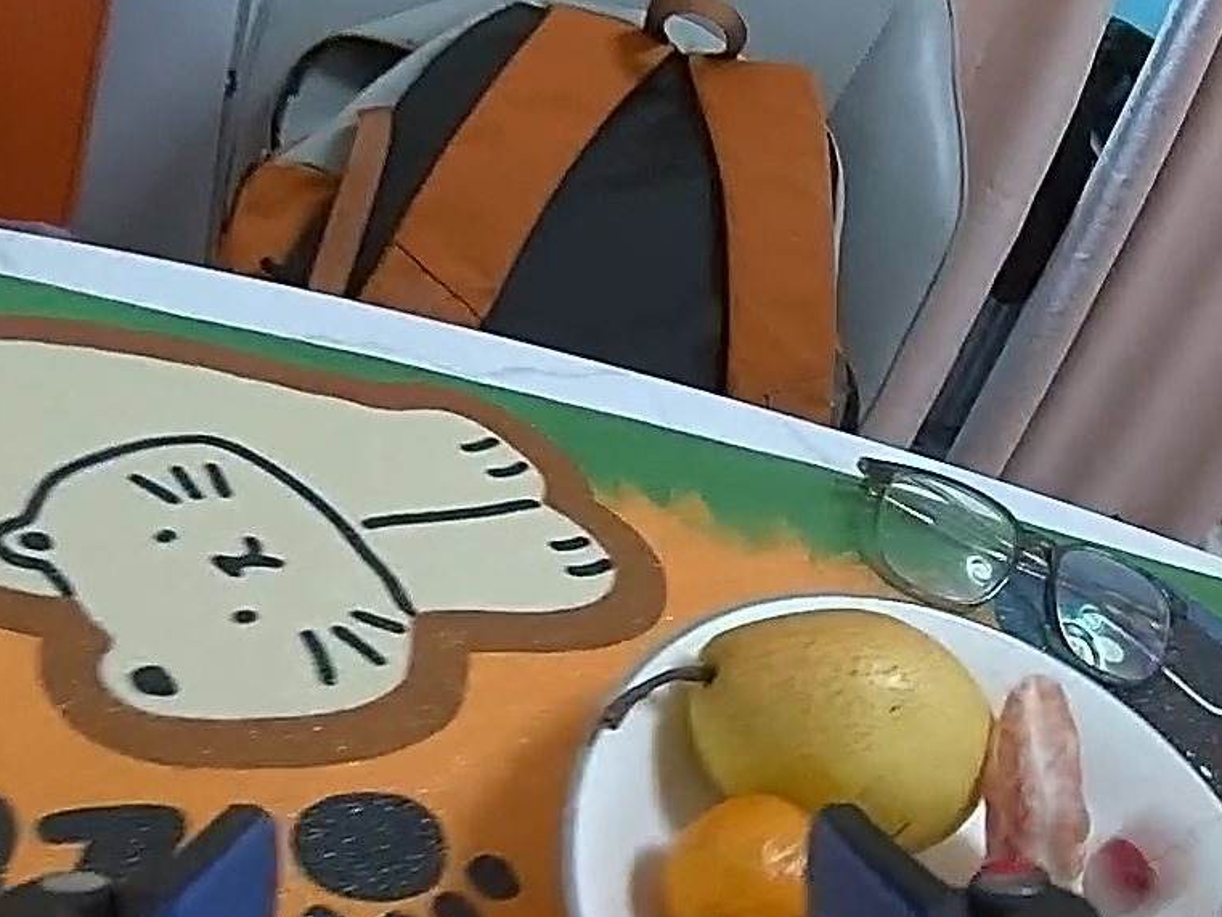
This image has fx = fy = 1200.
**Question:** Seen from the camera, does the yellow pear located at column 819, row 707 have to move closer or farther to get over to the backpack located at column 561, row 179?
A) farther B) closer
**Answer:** A

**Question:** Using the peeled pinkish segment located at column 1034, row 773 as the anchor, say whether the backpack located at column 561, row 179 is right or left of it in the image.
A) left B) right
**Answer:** A

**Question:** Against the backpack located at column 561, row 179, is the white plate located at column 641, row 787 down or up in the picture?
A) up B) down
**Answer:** B

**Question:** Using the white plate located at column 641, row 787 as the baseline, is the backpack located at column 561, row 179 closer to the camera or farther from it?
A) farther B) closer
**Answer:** A

